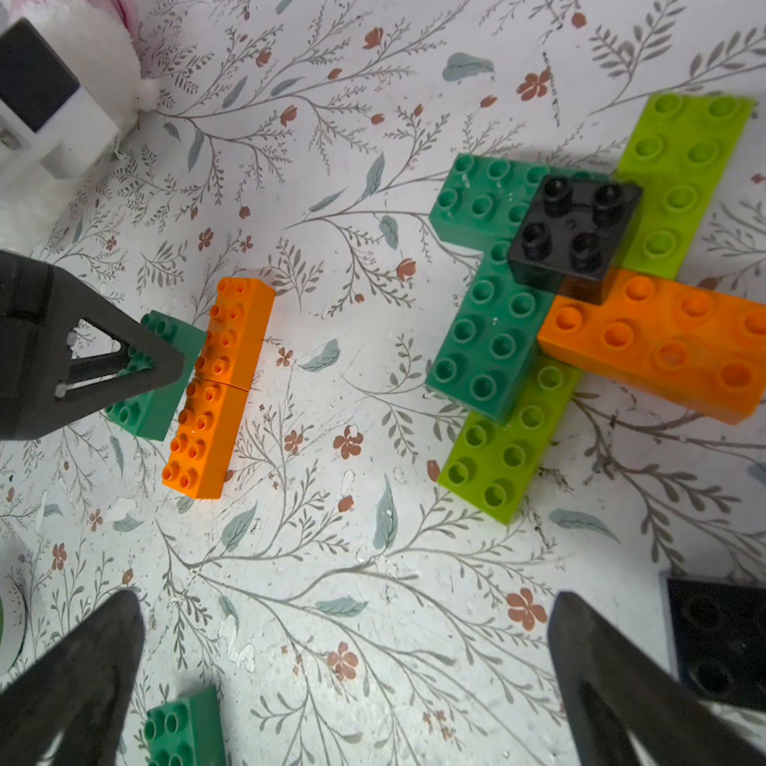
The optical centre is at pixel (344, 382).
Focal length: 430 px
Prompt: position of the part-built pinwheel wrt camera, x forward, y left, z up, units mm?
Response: (138, -80, 27)

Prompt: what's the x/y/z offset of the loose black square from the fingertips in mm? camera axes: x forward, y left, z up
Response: (34, -118, -27)

